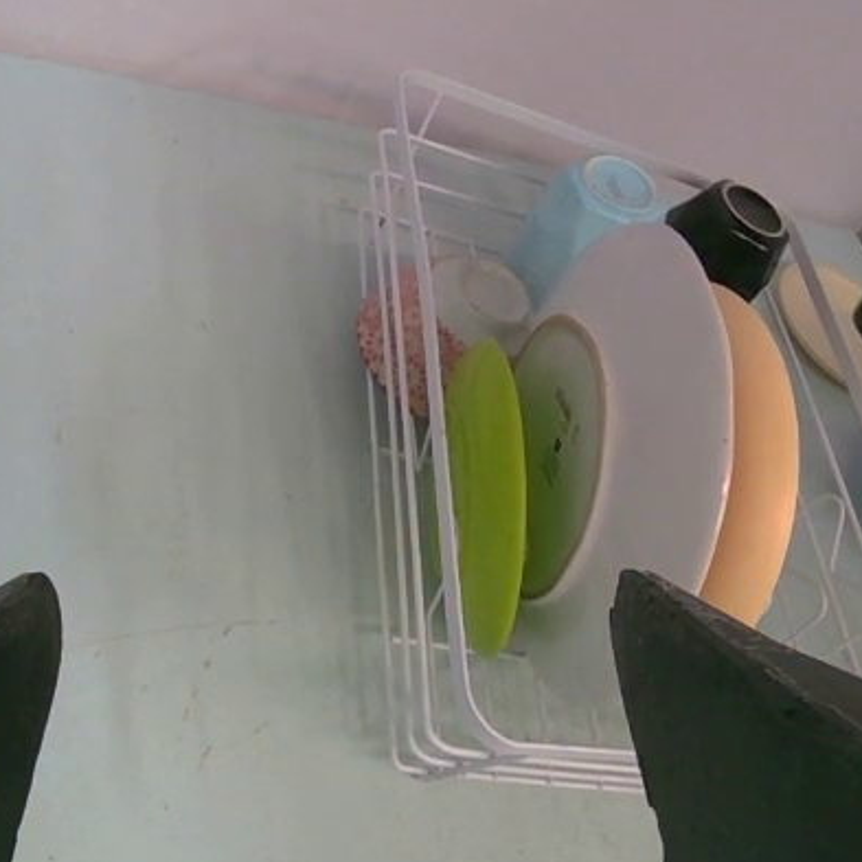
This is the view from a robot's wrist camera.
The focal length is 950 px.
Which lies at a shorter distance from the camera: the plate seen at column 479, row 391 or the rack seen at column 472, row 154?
the plate
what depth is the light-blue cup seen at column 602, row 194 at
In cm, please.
53.9 centimetres
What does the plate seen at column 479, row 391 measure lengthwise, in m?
0.137 metres
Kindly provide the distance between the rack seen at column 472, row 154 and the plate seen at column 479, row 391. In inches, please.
15.6 inches
